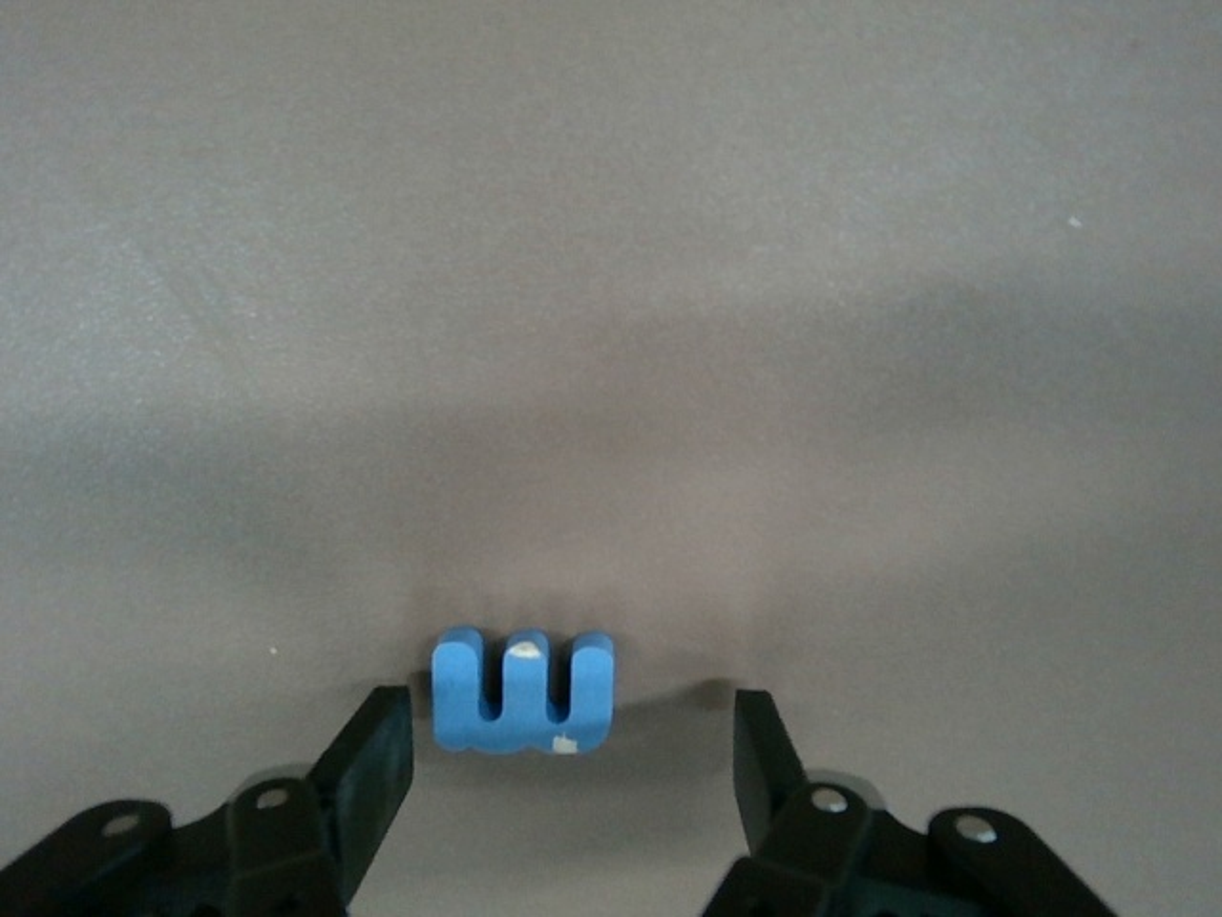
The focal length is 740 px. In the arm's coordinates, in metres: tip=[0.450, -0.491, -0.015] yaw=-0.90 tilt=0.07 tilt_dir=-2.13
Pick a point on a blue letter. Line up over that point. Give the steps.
Blue letter: at (520, 692)
Where the gripper would land: (570, 746)
Offset right in the picture ≈ -0.008 m
Offset up in the picture ≈ 0.020 m
Picture right, in the arm's axes = (cos(yaw), sin(yaw)) = (cos(-0.90), sin(-0.90)) = (0.622, -0.783)
Picture up, in the arm's axes = (-sin(yaw), cos(yaw)) = (0.783, 0.622)
Move = offset right × picture right + offset up × picture up = -0.008 × (0.622, -0.783) + 0.020 × (0.783, 0.622) = (0.011, 0.019) m
Goal = tip + move = (0.450, -0.491) + (0.011, 0.019) = (0.461, -0.472) m
Length of the move = √(0.011² + 0.019²) = 0.022 m
Lined up to begin with (within 0.02 m)? 0.022 ≥ 0.02, so no
